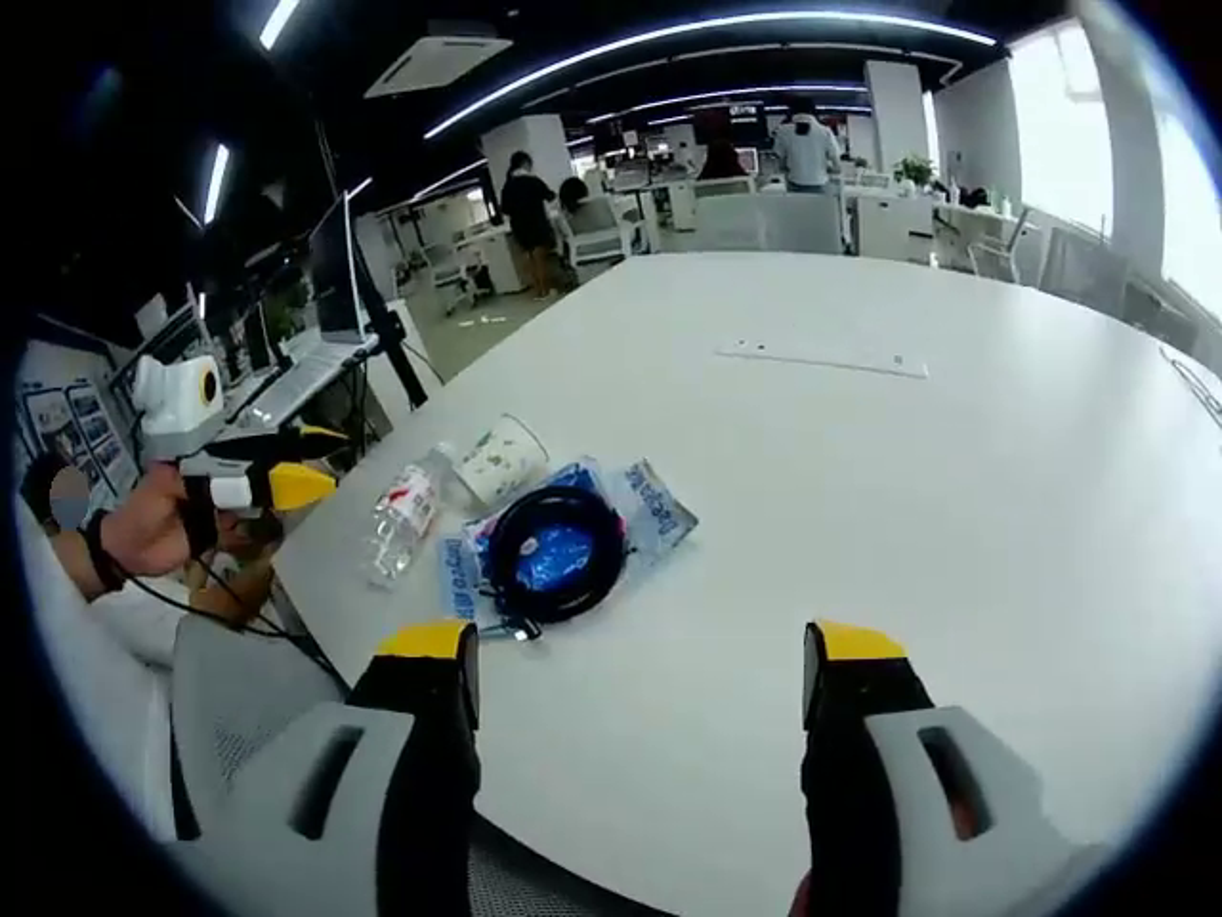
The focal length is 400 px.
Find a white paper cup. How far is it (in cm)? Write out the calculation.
Position in the image: (506, 459)
Opposite edges: (474, 493), (533, 433)
Size in pixels = √((533 - 474)² + (493 - 433)²) = 84 px
True size ≈ 8.2 cm
Depth = focal length × true size / size in pixels = 400 × 8.2 / 84 = 39.0 cm
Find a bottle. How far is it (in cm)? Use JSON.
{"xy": [405, 511], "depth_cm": 34.8}
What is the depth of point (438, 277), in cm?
422.6
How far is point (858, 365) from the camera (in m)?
0.461
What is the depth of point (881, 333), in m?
0.518
